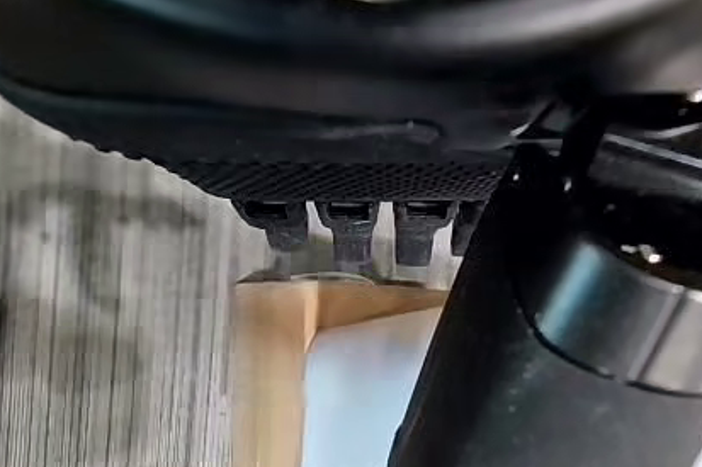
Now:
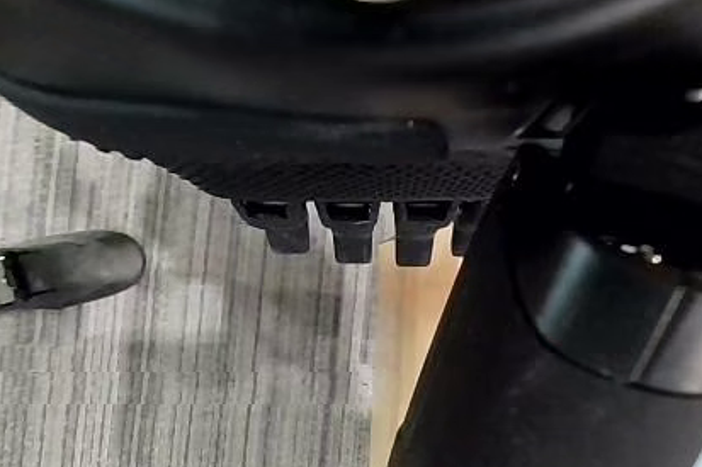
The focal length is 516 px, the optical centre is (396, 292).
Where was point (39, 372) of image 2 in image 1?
out of view
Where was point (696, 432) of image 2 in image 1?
on the gripper
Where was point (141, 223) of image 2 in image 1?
out of view
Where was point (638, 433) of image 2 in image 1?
on the gripper
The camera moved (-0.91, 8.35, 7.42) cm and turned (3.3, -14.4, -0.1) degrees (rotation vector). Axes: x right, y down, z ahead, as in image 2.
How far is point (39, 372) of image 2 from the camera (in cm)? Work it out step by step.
Match in image 1: out of view, so can't triangulate
Depth ~ 49.8 cm
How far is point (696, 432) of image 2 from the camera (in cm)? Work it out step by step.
Match in image 1: it moves with the camera, so can't triangulate
Depth ~ 5.8 cm
